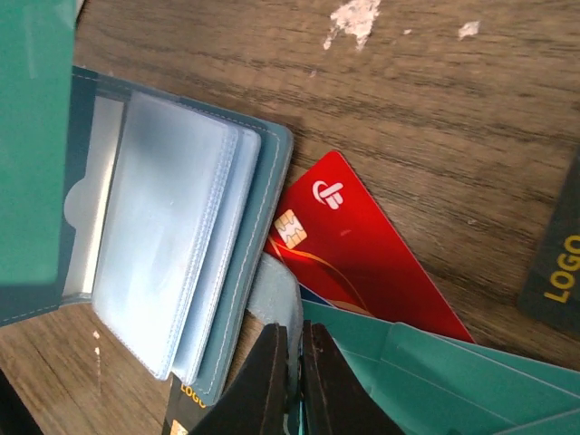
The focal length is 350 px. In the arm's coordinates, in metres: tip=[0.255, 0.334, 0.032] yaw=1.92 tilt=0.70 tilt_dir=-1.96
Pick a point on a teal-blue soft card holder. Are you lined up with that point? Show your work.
Teal-blue soft card holder: at (181, 245)
Where the gripper would land, going straight down: (324, 328)
Offset right in the image ≈ -0.045 m
Offset up in the image ≈ 0.025 m
Image right, in the arm's axes = (cos(yaw), sin(yaw)) = (cos(1.92), sin(1.92)) = (-0.342, 0.940)
Image up, in the arm's axes = (-sin(yaw), cos(yaw)) = (-0.940, -0.342)
Move = offset right × image right + offset up × image up = -0.045 × (-0.342, 0.940) + 0.025 × (-0.940, -0.342) = (-0.008, -0.051) m
Goal = tip + move = (0.255, 0.334) + (-0.008, -0.051) = (0.247, 0.283) m
Distance to move = √((-0.008)² + (-0.051)²) = 0.052 m
Lined up (within 0.02 m)? 0.052 ≥ 0.02, so no
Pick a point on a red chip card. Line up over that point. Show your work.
Red chip card: at (362, 245)
Where the gripper would land, going straight down: (324, 328)
Offset right in the image ≈ 0.013 m
Offset up in the image ≈ 0.026 m
Image right, in the arm's axes = (cos(yaw), sin(yaw)) = (cos(1.92), sin(1.92)) = (-0.342, 0.940)
Image up, in the arm's axes = (-sin(yaw), cos(yaw)) = (-0.940, -0.342)
Move = offset right × image right + offset up × image up = 0.013 × (-0.342, 0.940) + 0.026 × (-0.940, -0.342) = (-0.029, 0.003) m
Goal = tip + move = (0.255, 0.334) + (-0.029, 0.003) = (0.226, 0.337) m
Distance to move = √((-0.029)² + 0.003²) = 0.029 m
Lined up to begin with (within 0.02 m)? 0.029 ≥ 0.02, so no
